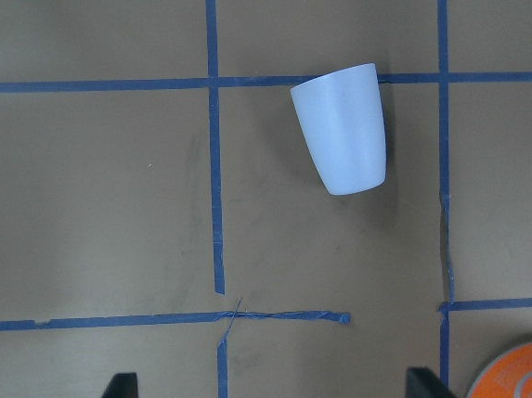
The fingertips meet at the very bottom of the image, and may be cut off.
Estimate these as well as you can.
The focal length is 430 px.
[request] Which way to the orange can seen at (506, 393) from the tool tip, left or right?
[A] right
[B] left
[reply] [A] right
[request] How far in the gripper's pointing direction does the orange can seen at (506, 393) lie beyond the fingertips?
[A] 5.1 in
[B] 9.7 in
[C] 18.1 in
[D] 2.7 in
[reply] [B] 9.7 in
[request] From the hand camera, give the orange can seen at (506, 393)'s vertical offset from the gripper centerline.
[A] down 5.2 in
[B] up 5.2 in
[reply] [A] down 5.2 in
